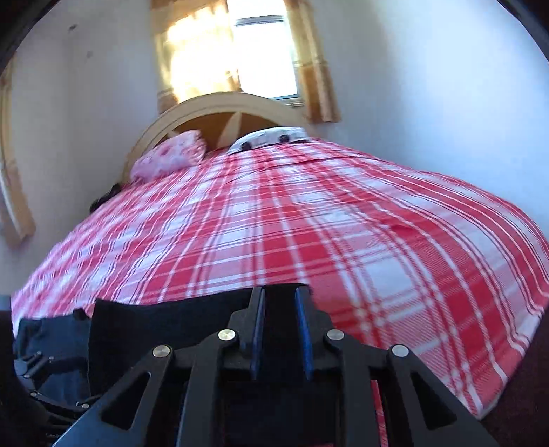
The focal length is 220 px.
Is pixel (339, 196) nearer to the camera than pixel (252, 230), or the other way round? Reply in plain English.
Answer: Should be pixel (252, 230).
how far apart pixel (183, 104) and pixel (252, 230)
(Unit: millimeters) Reply in plain English.
Answer: Approximately 1757 mm.
Estimate depth: pixel (316, 294). (Unit: millimeters) Reply in plain English.
Answer: Looks like 196 mm.
